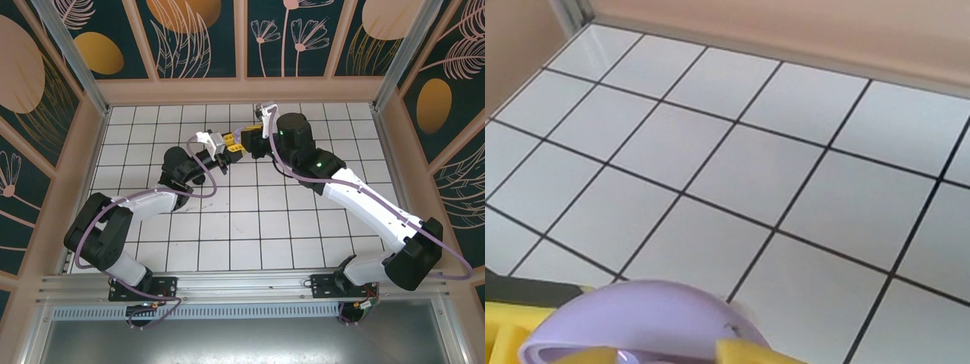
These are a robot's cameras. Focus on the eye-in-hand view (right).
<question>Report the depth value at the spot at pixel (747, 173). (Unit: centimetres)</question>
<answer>55.2 centimetres.</answer>
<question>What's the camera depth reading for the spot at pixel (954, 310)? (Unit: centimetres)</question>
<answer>43.2 centimetres.</answer>
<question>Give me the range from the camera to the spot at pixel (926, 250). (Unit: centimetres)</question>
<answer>46.6 centimetres.</answer>
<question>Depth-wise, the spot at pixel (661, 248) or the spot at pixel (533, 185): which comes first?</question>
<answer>The spot at pixel (661, 248).</answer>
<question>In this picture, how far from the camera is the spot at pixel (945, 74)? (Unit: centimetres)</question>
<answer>58.9 centimetres.</answer>
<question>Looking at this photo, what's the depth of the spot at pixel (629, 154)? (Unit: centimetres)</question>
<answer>60.3 centimetres.</answer>
